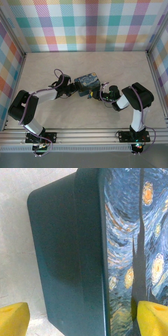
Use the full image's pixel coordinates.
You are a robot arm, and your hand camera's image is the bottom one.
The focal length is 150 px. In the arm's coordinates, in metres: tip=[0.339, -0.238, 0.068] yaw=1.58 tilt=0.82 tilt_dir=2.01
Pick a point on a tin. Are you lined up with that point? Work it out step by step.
Tin: at (65, 258)
Spot straight below the gripper: (82, 309)
Error right in the image ≈ -0.011 m
Error up in the image ≈ 0.034 m
Image right, in the arm's axes = (cos(yaw), sin(yaw)) = (cos(1.58), sin(1.58)) = (-0.009, 1.000)
Image up, in the arm's axes = (-sin(yaw), cos(yaw)) = (-1.000, -0.009)
Move = error right × image right + error up × image up = -0.011 × (-0.009, 1.000) + 0.034 × (-1.000, -0.009) = (-0.034, -0.011) m
Goal = tip + move = (0.339, -0.238) + (-0.034, -0.011) = (0.305, -0.249) m
Distance to move = √((-0.034)² + (-0.011)²) = 0.036 m
Lined up (within 0.02 m)? 0.036 ≥ 0.02, so no
